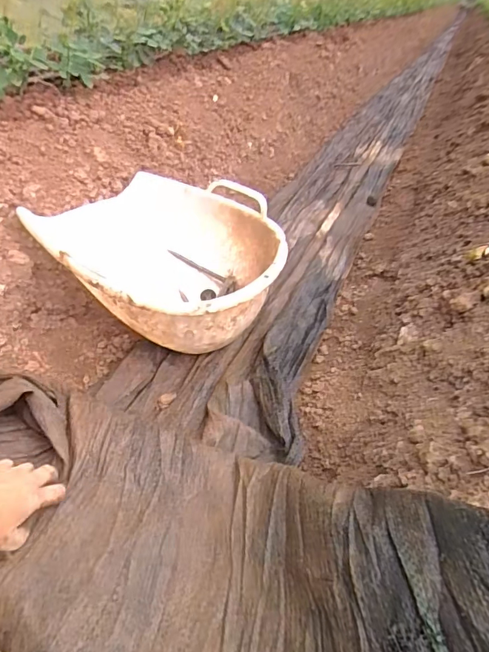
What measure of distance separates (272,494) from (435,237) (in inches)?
31.22

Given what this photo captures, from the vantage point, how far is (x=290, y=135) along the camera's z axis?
6.091ft

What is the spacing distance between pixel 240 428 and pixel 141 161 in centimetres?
72.2

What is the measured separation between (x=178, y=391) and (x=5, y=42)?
2.802 feet

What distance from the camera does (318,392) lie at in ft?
2.46

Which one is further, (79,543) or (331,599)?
(79,543)

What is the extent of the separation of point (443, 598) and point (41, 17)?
6.536 feet

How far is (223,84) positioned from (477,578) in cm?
166.5

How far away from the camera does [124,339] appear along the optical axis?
2.771 ft

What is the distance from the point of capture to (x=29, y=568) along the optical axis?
474mm

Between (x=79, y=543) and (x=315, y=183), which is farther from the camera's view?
(x=315, y=183)

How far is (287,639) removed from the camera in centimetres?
40.3

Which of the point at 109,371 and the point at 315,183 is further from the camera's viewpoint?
the point at 315,183

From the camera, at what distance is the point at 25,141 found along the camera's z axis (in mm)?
891

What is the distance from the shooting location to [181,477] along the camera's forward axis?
590 millimetres

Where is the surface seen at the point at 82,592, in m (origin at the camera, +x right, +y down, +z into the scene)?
(-0.165, 0.272, 0.461)

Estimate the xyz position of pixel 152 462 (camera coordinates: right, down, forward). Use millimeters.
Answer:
(-122, 181, 603)

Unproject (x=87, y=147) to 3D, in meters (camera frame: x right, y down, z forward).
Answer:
(-0.341, -0.388, 0.984)

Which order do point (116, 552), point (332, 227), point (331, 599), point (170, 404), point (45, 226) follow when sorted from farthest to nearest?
1. point (332, 227)
2. point (45, 226)
3. point (170, 404)
4. point (116, 552)
5. point (331, 599)

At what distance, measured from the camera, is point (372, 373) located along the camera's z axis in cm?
74.6

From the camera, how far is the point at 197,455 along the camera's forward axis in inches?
23.98

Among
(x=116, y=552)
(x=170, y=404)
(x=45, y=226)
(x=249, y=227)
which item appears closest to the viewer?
(x=116, y=552)

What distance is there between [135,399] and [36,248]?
324 millimetres
